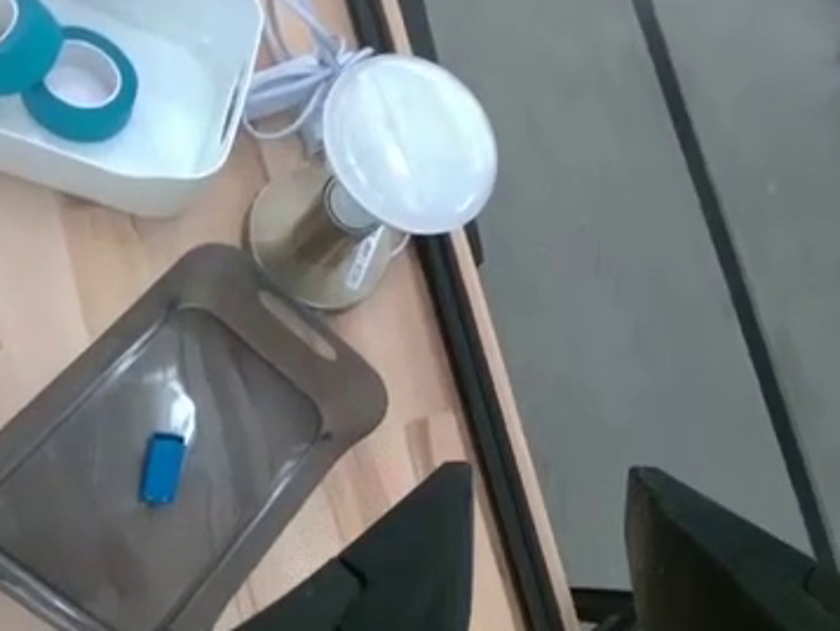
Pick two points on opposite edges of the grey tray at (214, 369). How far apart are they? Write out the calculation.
Real span: about 20.8 cm
Edges: (33, 608), (298, 310)
Span in pixels = sqrt((298 - 33)^2 + (608 - 310)^2) = 399 px
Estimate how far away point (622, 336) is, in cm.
186.8
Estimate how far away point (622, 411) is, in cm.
181.0
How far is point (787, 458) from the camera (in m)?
2.067
